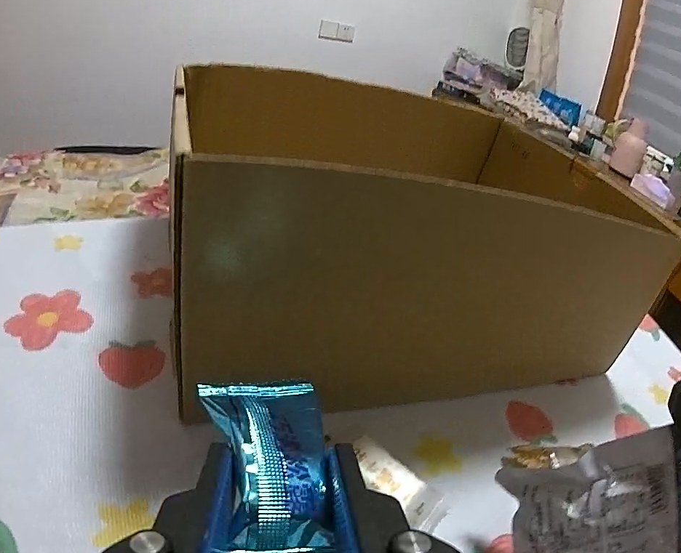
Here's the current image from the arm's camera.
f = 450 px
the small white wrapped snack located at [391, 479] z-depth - 16.7 centimetres.
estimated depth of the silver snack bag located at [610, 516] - 11.7 centimetres.
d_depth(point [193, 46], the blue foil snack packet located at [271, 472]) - 160.0 centimetres.
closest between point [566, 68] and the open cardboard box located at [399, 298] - The open cardboard box located at [399, 298].
